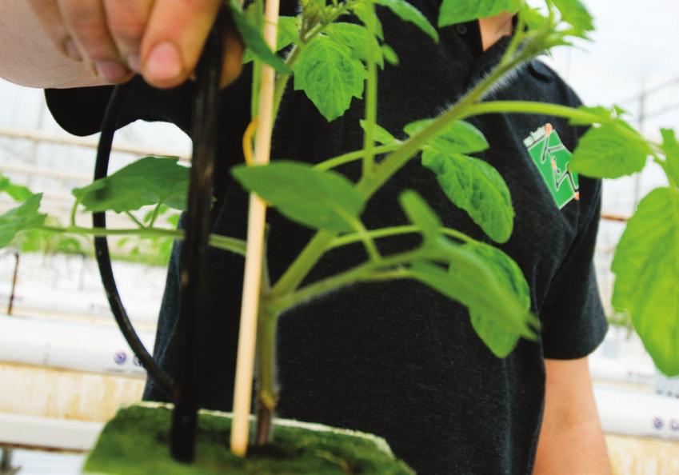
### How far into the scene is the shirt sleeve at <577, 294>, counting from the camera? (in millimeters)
It's about 797 mm away.

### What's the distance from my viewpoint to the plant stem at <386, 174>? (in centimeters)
I'd estimate 31.8 cm.

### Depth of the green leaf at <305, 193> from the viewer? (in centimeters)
Roughly 27.9 cm.

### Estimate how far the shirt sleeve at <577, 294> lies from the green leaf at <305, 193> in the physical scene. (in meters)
The distance is about 0.574 m.

